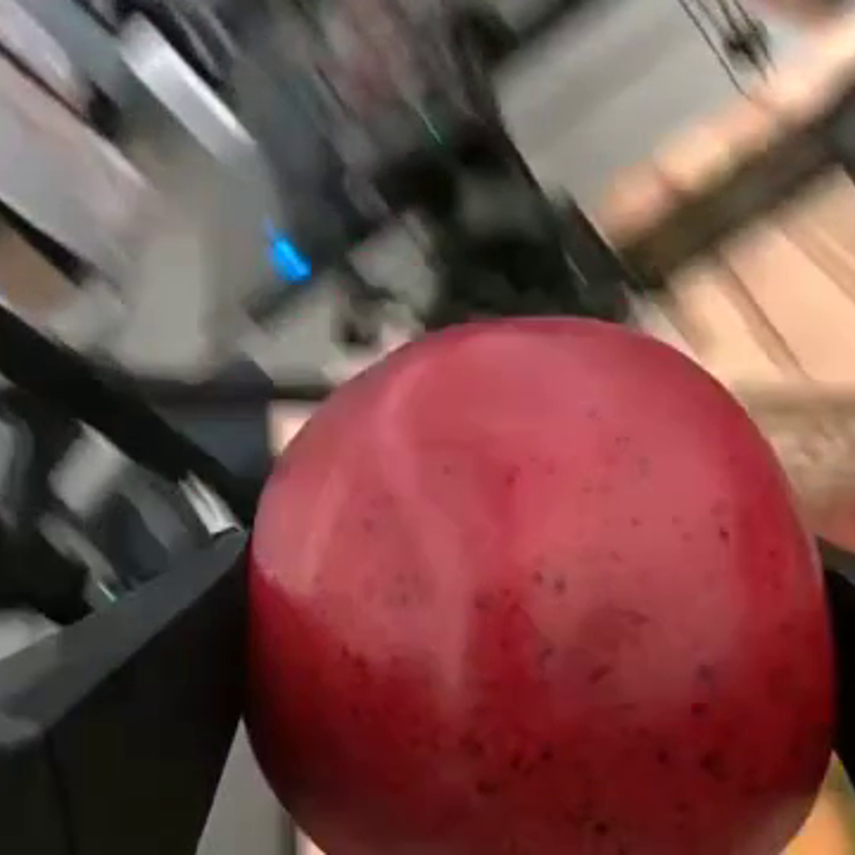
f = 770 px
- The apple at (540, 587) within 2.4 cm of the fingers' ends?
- no
